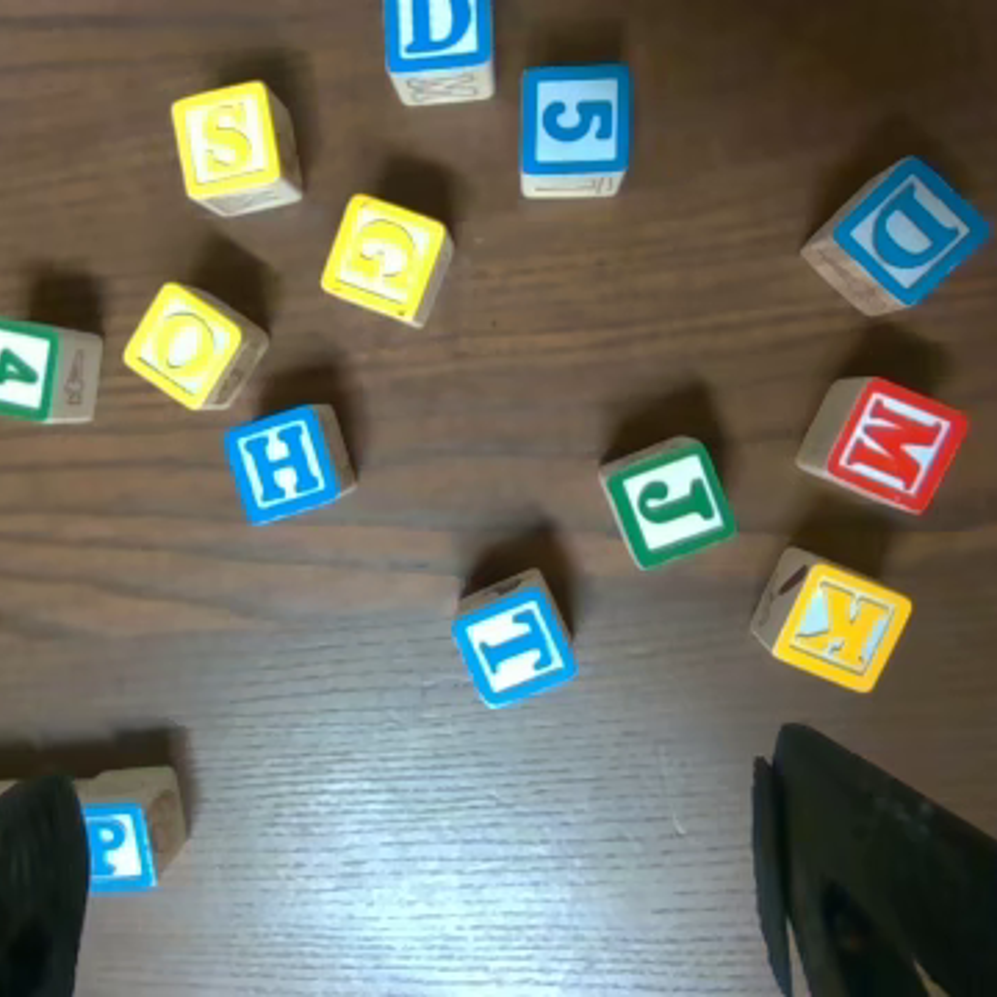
In gripper coordinates, the offset from the fingertips to the yellow cube at (231, 123) is 5.2 cm left, 6.1 cm up and 21.9 cm forward.
In the left-right direction, the block at (895, 239) is displaced from the claw by 13.5 cm right.
Looking through the wrist camera, the vertical separation between the gripper's forward line and the block at (895, 239) is 3.3 cm up.
Projected onto the approach axis, the distance from the fingertips to the block at (895, 239) comes to 18.1 cm.
